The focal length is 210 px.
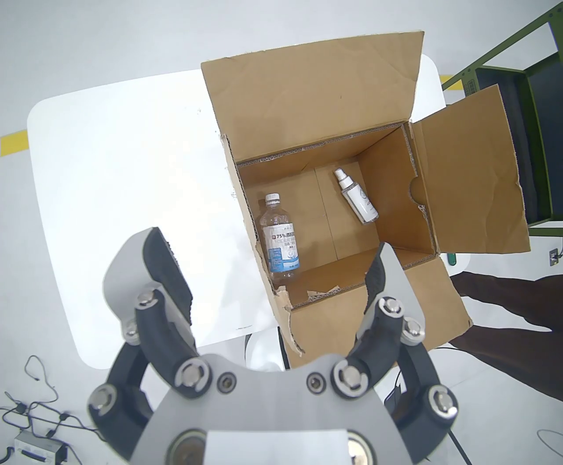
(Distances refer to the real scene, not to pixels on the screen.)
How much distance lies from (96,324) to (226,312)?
27.6cm

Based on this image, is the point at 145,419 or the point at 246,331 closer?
the point at 145,419

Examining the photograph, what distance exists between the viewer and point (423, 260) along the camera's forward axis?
0.354 metres

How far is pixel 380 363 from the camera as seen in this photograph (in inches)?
2.62

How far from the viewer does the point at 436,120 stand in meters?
0.302

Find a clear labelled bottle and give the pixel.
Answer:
[280,246]

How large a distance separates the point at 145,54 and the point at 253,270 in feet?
4.246

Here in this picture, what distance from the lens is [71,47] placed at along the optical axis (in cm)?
94.7

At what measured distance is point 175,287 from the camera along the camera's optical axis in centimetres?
10.1

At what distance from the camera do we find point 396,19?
3.934 ft

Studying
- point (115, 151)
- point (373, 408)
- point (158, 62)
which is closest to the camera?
point (373, 408)

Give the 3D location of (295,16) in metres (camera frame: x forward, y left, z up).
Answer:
(1.109, -0.121, 1.238)

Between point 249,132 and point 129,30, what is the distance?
4.489 feet

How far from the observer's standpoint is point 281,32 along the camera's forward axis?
43.41 inches

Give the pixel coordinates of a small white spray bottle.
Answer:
(357, 198)

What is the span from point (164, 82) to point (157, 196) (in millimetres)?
247

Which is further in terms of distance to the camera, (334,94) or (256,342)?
(256,342)

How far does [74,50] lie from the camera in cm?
95.0

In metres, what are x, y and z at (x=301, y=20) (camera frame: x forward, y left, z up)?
(1.115, -0.156, 1.215)
